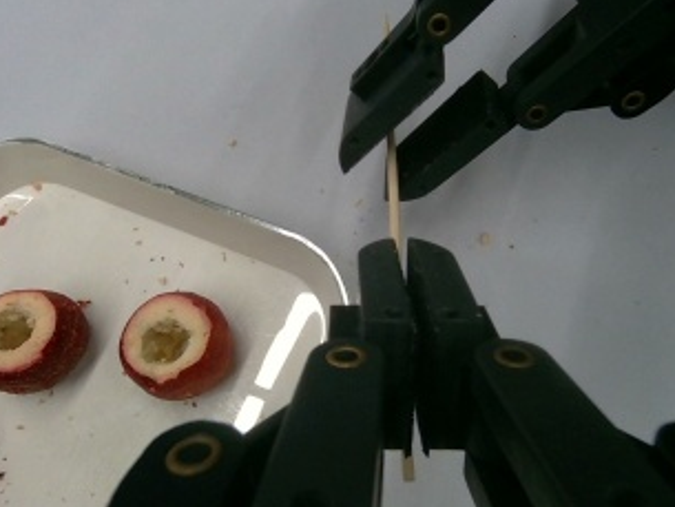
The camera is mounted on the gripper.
[INFO] farther from viewpoint point (494,457) vs point (667,153): point (667,153)
[INFO] spatial distance point (667,153) to point (209,244): 16.8 cm
[INFO] farthest of point (118,67) and point (209,244): point (118,67)
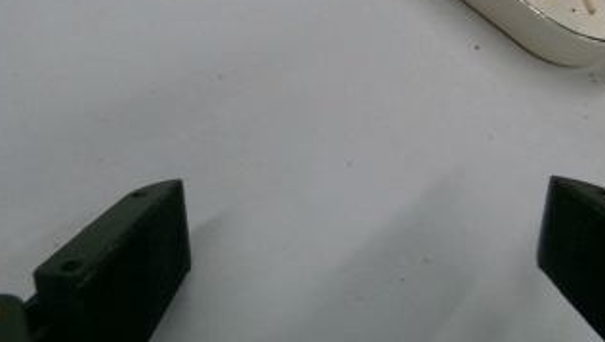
[INFO] spatial distance point (495,62) to point (239,283): 12.4 cm
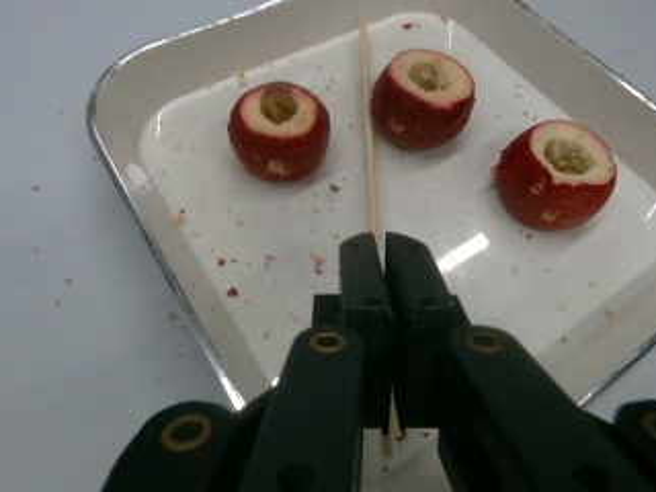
[INFO] spatial distance point (476,265) to point (148,173): 10.0 cm
